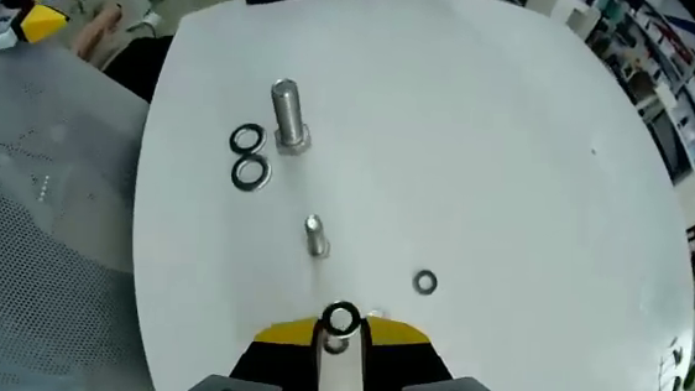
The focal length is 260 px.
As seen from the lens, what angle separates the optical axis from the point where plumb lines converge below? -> roughly 25°
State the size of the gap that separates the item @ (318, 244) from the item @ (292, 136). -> roughly 3.1 in
